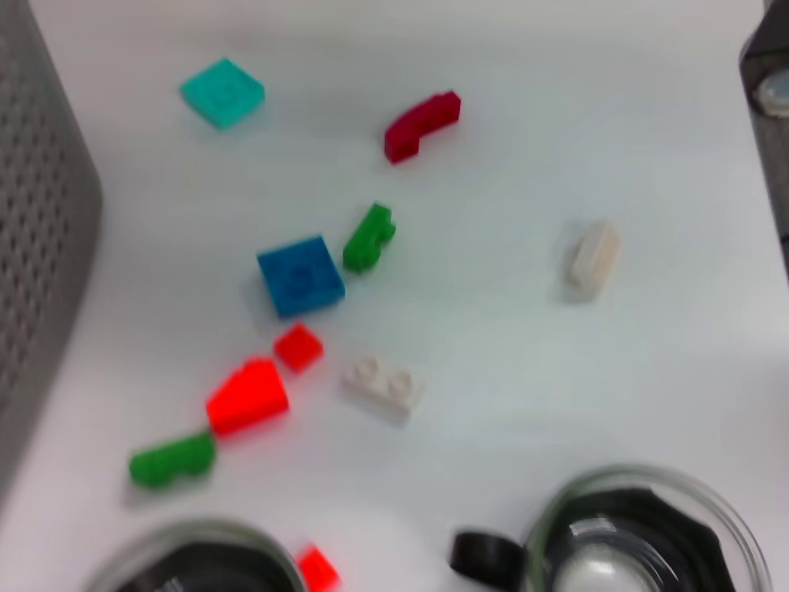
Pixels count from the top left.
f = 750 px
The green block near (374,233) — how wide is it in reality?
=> About 15mm.
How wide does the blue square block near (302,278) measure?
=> About 31mm.
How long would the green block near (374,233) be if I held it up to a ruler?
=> About 34mm.
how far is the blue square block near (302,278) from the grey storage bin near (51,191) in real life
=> About 107mm.
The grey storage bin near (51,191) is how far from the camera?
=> About 297mm.
